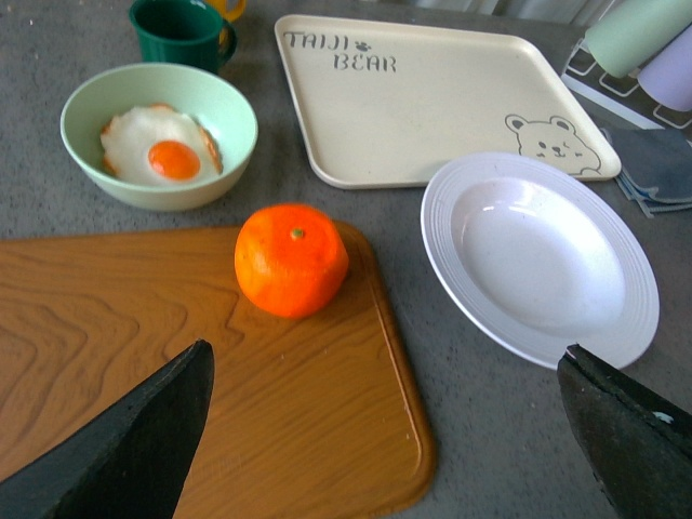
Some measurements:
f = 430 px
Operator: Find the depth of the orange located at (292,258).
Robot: 25.1 cm
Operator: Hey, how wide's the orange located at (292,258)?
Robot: 7.0 cm
